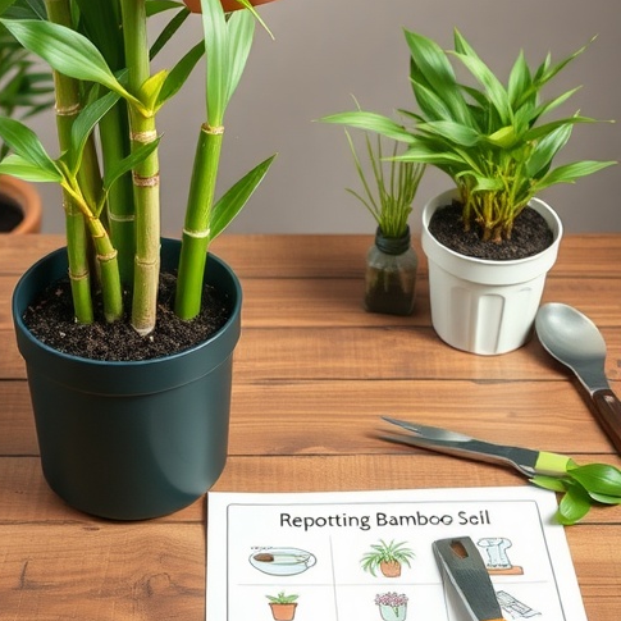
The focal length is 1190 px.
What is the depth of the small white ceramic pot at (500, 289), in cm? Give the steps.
Endpoints: (452, 191), (452, 348)
Real size ≈ 15.4 cm
Apparent size = 348 - 191 = 157 px
Depth = focal length * real size / apparent size = 1190 * 15.4 / 157 = 116.7 cm
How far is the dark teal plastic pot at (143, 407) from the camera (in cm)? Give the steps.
Endpoints: (66, 250), (68, 504)
Real size ≈ 20.3 cm
Apparent size = sqrt((68 - 66)^2 + (504 - 250)^2) = 254 px
Depth = focal length * real size / apparent size = 1190 * 20.3 / 254 = 95.1 cm
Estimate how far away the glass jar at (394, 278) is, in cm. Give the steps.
Endpoints: (406, 229), (403, 316)
Real size ≈ 9.1 cm
Apparent size = sqrt((406 - 403)^2 + (316 - 229)^2) = 87 px
Depth = focal length * real size / apparent size = 1190 * 9.1 / 87 = 124.5 cm
